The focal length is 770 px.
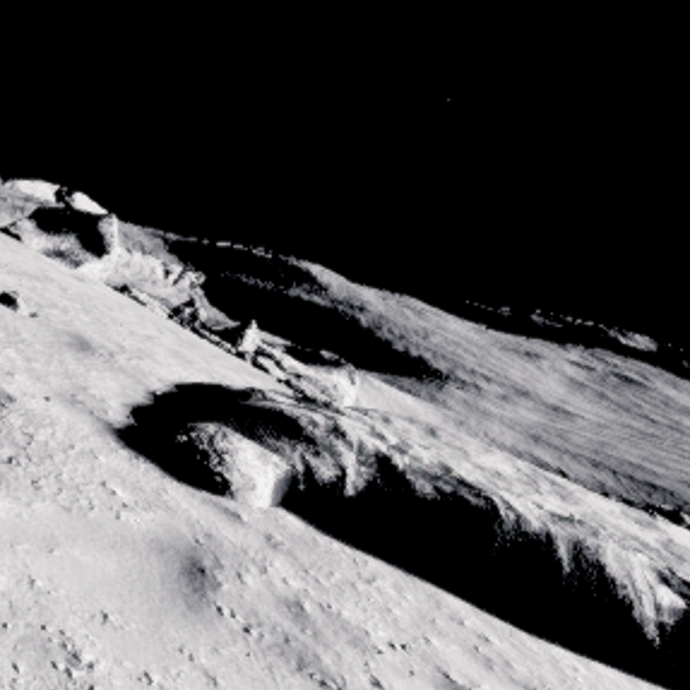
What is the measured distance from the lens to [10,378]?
7.04 meters

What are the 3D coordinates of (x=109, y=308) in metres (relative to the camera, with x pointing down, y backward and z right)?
(-0.76, -15.48, -4.43)

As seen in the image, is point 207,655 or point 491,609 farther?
point 491,609

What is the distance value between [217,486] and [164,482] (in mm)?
491

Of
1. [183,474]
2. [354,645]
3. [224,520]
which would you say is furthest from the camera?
[183,474]

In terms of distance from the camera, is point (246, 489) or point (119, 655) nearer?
point (119, 655)

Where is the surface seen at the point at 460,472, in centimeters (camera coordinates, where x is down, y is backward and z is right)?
(172, -1068, 165)

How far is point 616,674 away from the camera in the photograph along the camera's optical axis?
298 inches

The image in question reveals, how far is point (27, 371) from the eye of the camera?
24.7 feet

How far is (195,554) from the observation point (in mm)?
5334

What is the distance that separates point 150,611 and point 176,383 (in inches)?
269

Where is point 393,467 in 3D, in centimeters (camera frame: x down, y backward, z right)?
(127, -832, 56)

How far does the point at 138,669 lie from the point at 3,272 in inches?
405

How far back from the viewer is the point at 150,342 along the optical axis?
44.9ft

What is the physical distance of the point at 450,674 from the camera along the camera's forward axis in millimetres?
5501

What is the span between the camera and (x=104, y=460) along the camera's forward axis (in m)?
6.20

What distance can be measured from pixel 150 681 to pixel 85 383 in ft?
16.1

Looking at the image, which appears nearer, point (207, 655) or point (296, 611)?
point (207, 655)

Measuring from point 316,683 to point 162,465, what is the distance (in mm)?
2857

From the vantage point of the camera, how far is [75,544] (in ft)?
15.2

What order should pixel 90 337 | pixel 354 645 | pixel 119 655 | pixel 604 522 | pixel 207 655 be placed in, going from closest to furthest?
pixel 119 655 < pixel 207 655 < pixel 354 645 < pixel 90 337 < pixel 604 522

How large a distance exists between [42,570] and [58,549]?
12.2 inches

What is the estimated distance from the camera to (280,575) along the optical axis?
5712mm
